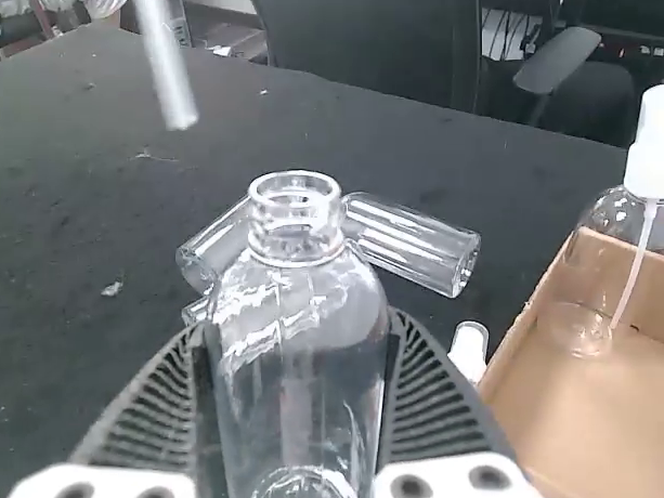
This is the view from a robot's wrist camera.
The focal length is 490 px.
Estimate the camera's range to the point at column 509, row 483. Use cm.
about 7.6cm
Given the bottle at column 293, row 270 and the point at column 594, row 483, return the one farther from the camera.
the point at column 594, row 483
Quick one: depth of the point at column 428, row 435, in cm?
about 8.6cm
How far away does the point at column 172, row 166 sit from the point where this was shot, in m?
about 0.384m
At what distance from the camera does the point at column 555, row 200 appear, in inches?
about 13.4in
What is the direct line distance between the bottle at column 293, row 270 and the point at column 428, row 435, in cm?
about 4.2cm
